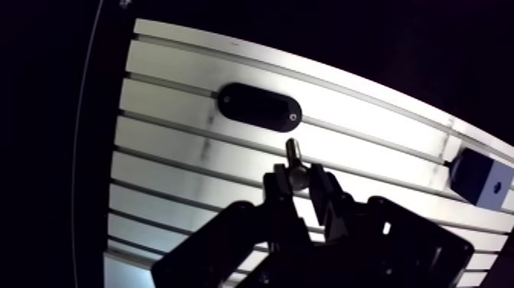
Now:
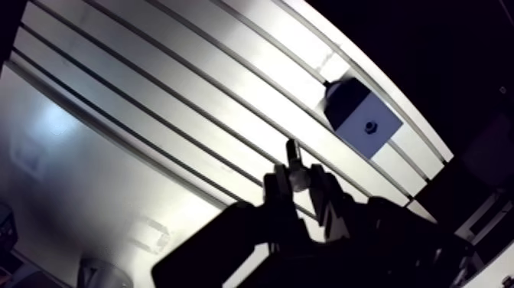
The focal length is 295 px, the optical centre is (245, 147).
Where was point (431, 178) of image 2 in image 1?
out of view
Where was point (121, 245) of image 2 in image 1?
out of view
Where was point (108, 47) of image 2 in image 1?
hidden
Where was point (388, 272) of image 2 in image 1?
on the gripper
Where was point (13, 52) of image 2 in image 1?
[110, 241]
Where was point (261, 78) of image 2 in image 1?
[399, 185]
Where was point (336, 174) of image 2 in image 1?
[466, 229]
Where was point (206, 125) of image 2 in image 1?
hidden
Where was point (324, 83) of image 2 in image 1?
[445, 163]
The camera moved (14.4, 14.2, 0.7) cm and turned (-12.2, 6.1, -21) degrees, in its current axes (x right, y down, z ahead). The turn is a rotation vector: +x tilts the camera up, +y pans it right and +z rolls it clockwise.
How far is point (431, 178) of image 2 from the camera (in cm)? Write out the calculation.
In image 1: out of view, so can't triangulate
Depth: about 49.5 cm
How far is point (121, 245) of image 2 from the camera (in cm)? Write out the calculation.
In image 1: out of view, so can't triangulate
Depth: about 57.0 cm
